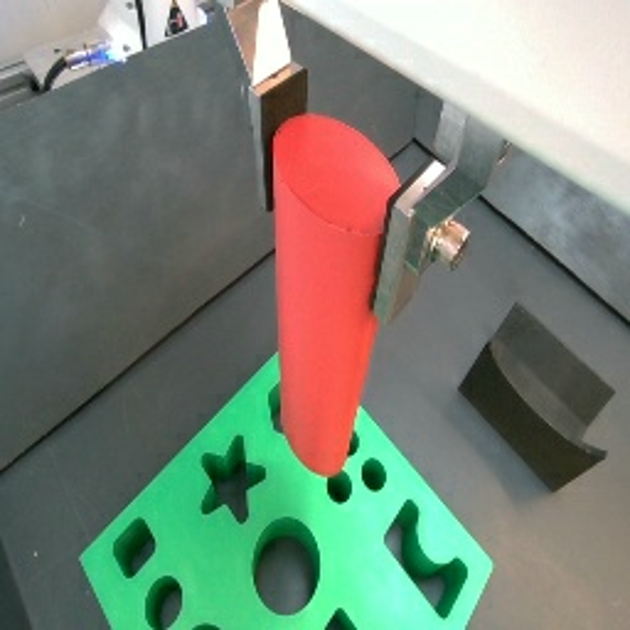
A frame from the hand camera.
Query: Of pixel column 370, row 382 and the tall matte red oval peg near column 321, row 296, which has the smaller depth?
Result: the tall matte red oval peg near column 321, row 296
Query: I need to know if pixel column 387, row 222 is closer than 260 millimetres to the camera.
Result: yes
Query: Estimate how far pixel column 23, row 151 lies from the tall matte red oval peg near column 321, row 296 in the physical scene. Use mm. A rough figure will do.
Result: 332 millimetres
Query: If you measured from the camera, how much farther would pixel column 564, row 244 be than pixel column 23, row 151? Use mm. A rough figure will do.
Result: 185 millimetres
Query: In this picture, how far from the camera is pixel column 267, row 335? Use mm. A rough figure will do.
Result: 447 millimetres
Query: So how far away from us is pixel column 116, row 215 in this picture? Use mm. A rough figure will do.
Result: 387 millimetres
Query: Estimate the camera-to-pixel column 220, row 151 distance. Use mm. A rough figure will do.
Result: 438 millimetres
